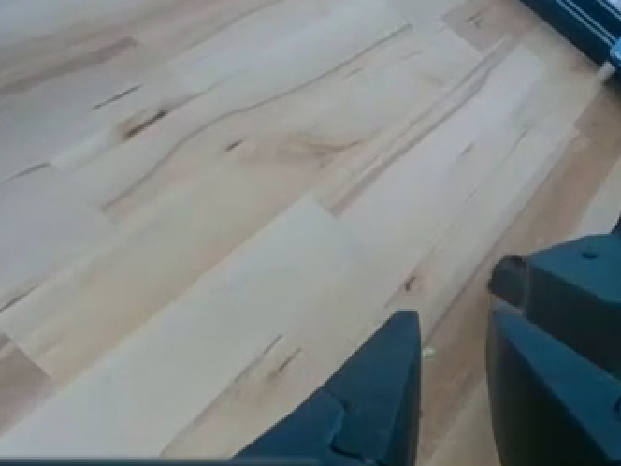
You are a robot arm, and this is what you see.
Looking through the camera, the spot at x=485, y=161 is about 38.7 centimetres away.
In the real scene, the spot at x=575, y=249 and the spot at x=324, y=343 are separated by 12.1 centimetres, point to point.
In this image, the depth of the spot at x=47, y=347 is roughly 25.2 centimetres.
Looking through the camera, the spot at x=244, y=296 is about 28.7 centimetres away.
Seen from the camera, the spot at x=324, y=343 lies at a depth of 28.4 centimetres.
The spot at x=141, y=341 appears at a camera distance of 26.3 centimetres.
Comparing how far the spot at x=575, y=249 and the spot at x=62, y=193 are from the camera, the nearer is the spot at x=575, y=249.
